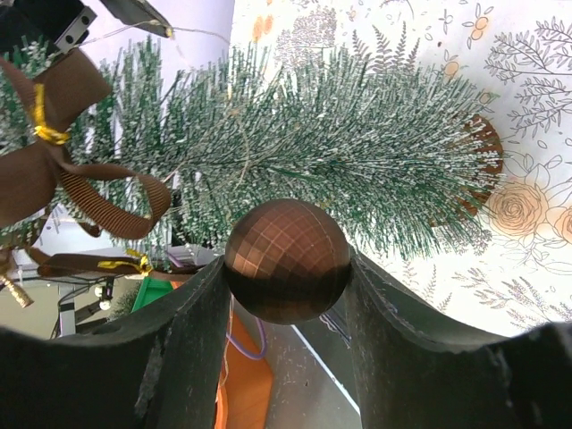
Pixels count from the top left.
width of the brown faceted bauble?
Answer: 4.6 centimeters wide.
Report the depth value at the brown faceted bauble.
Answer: Approximately 12.0 centimeters.
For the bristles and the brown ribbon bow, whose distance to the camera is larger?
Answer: The bristles, I'd say.
